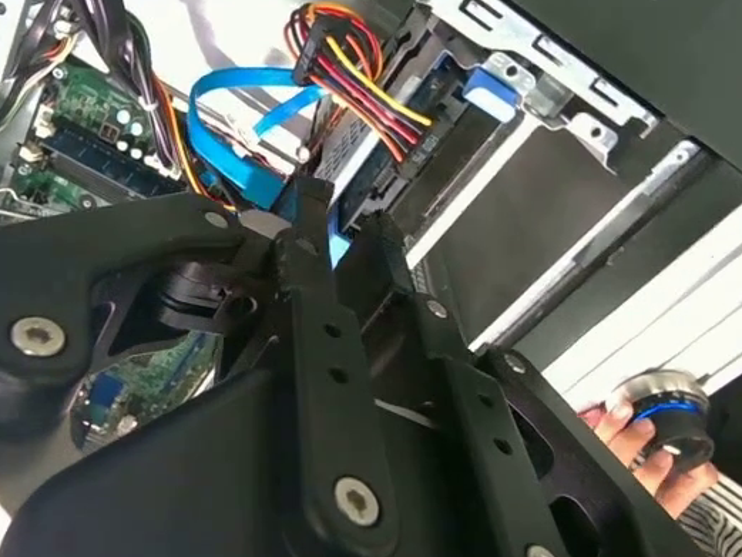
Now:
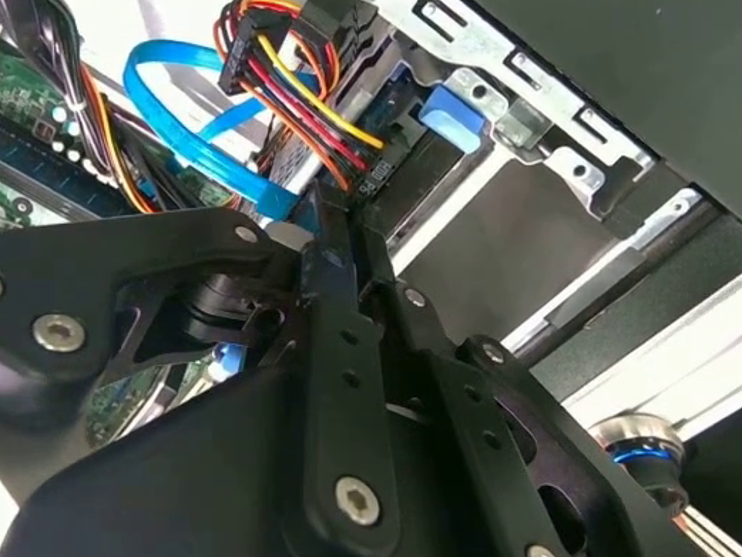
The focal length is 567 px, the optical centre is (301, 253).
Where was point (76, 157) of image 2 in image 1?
[138, 155]
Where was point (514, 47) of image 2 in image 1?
[540, 33]
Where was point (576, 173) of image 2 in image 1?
[593, 134]
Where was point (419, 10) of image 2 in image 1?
[464, 8]
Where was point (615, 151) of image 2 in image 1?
[626, 113]
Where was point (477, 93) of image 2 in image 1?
[510, 72]
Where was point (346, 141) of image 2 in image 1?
[400, 120]
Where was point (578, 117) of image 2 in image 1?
[594, 86]
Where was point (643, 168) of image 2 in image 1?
[648, 126]
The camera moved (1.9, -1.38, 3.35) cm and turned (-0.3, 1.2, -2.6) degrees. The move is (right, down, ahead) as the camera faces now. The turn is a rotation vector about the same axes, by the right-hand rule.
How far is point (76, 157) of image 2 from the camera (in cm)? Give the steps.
In image 1: (138, 155)
Lens distortion: small
Without the rotation = (138, 155) rotated by (0.3, -1.2, 2.6) degrees = (130, 144)
Parallax in x = 130 − 76 = 54 px
Pixels from centre = 130 − 301 = -171 px
Depth = (focal length × move right − pixels from centre × move ahead) / parallax = (567 × 1.9 − (-171) × 3.35) / 54 = (1077.3 − (-572.85)) / 54 = 1650.15 / 54 = 30.6 cm
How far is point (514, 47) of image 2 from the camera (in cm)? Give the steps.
In image 1: (540, 33)
Lens distortion: small
Without the rotation = (540, 33) rotated by (0.3, -1.2, 2.6) degrees = (536, 42)
Parallax in x = 536 − 514 = 22 px
Pixels from centre = 536 − 301 = 235 px
Depth = (focal length × move right − pixels from centre × move ahead) / parallax = (567 × 1.9 − 235 × 3.35) / 22 = (1077.3 − 787.25) / 22 = 290.05 / 22 = 13.2 cm
